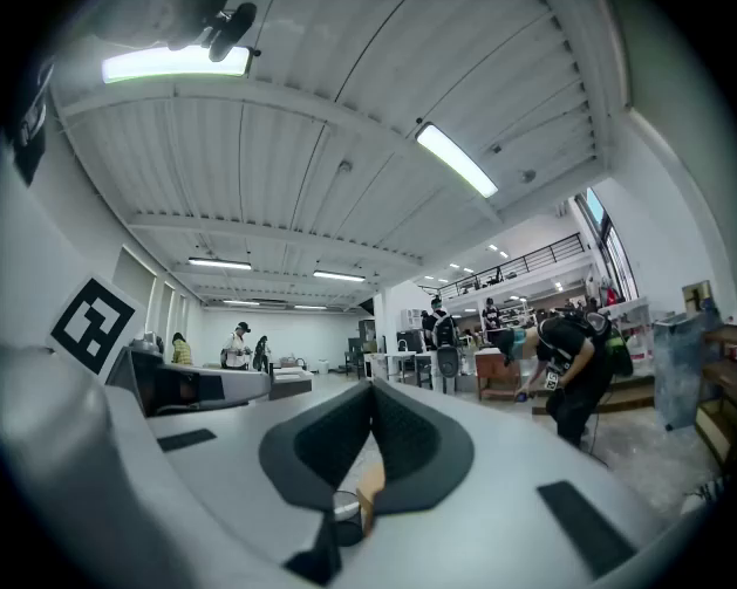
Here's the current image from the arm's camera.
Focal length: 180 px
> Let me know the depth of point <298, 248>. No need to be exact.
about 317 centimeters
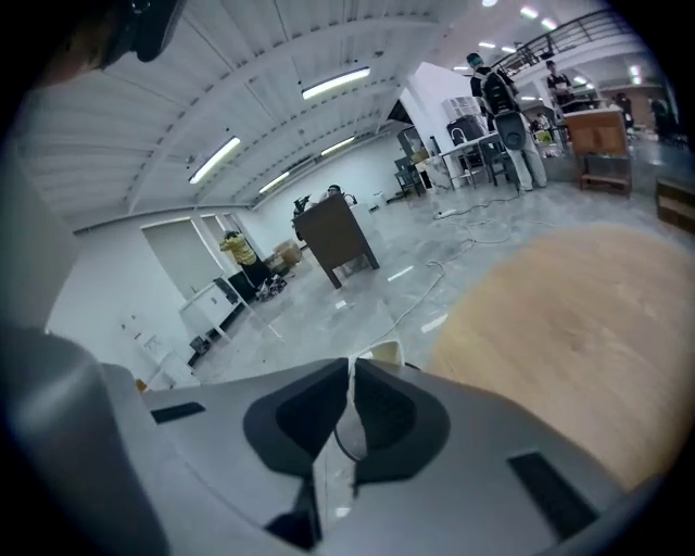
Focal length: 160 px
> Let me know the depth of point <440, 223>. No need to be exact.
about 168 centimeters
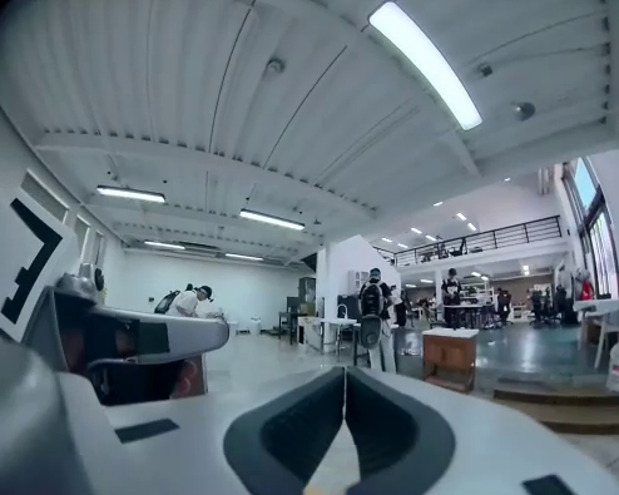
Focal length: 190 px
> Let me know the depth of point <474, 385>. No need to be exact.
about 137 centimeters
